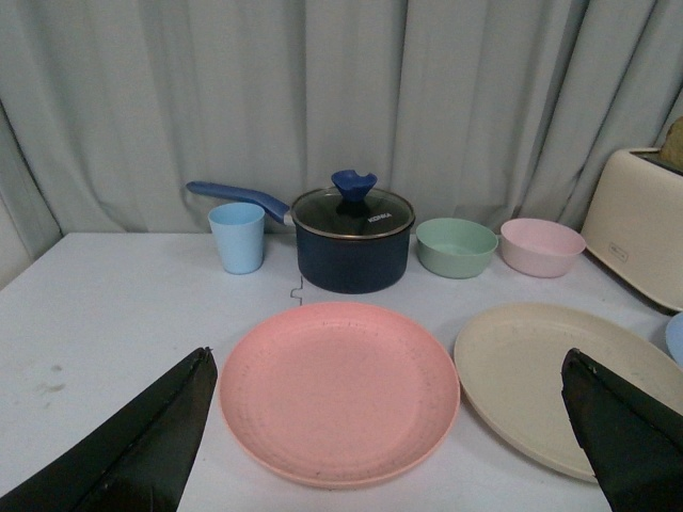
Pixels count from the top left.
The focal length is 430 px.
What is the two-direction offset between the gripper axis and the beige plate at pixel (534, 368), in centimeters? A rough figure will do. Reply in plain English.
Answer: To line the gripper up with the beige plate at pixel (534, 368) in its own frame, it should move 20 cm right and 25 cm down.
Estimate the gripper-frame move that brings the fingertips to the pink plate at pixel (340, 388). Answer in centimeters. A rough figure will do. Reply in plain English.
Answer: Using the gripper's own axes, the move from the fingertips to the pink plate at pixel (340, 388) is 1 cm left, 26 cm down and 23 cm forward.
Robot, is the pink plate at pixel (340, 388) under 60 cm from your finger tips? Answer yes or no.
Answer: yes
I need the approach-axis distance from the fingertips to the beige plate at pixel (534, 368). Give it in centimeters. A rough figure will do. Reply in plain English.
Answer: The remaining forward travel before the fingers are even with the beige plate at pixel (534, 368) is 26 cm.
